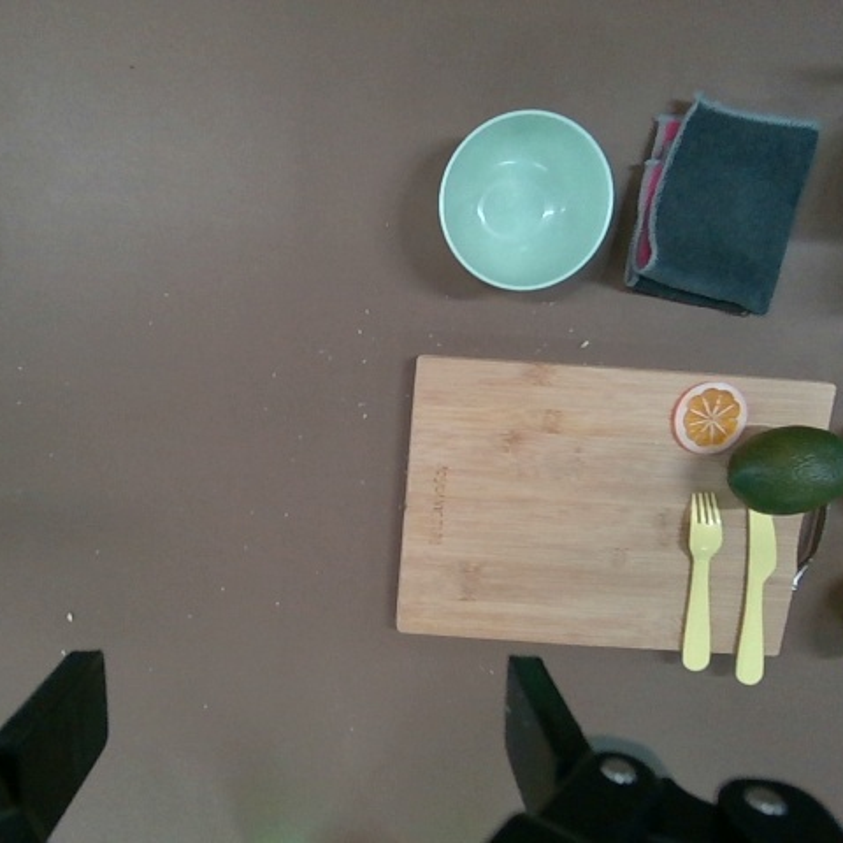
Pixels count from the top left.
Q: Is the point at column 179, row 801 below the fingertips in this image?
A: yes
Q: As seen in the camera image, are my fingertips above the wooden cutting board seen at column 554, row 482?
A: no
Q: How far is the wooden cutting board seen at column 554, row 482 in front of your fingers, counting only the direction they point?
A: ~15.1 inches
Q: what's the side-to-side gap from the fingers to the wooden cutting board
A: 6.8 inches to the right
